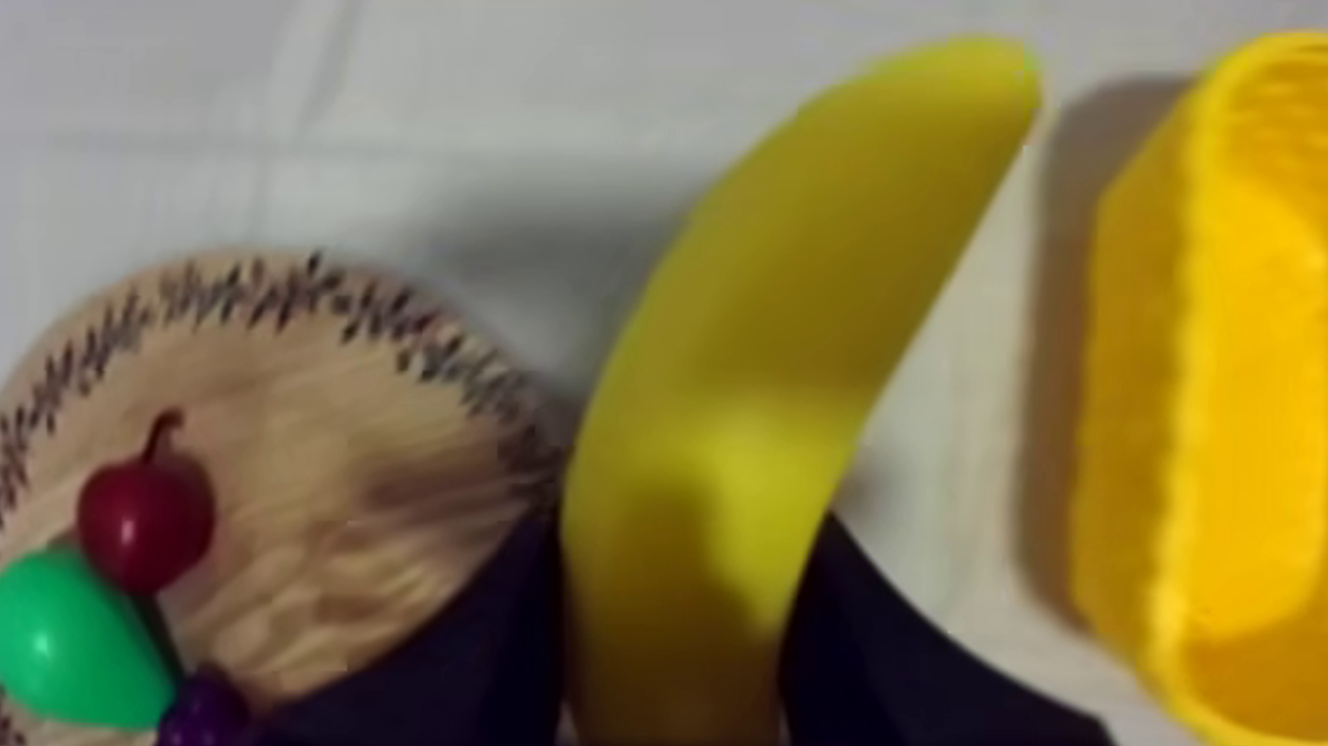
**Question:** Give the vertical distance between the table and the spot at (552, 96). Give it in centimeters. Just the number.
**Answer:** 0.0

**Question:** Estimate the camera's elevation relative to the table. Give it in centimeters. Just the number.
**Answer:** 30.6

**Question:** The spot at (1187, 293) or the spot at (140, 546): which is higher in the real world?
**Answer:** spot at (1187, 293)

